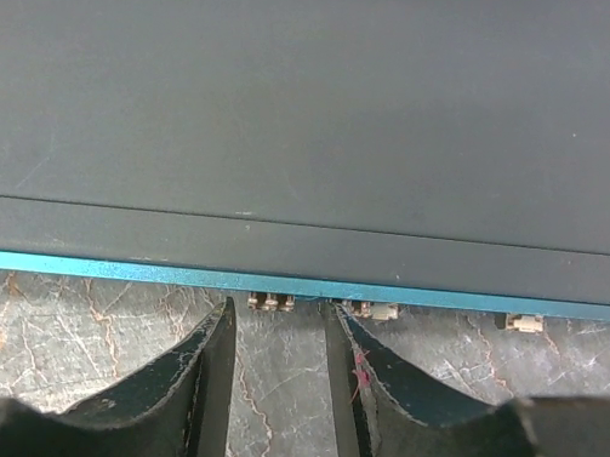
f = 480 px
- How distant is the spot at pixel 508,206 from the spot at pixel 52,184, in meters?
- Roughly 0.138 m
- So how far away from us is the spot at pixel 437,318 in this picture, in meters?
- Roughly 0.185 m
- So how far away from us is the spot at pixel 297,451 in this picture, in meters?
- Roughly 0.169 m
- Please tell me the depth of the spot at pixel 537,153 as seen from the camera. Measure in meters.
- Roughly 0.156 m
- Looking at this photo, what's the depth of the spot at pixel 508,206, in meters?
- Roughly 0.151 m
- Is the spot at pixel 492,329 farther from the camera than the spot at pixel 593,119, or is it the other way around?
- The spot at pixel 492,329
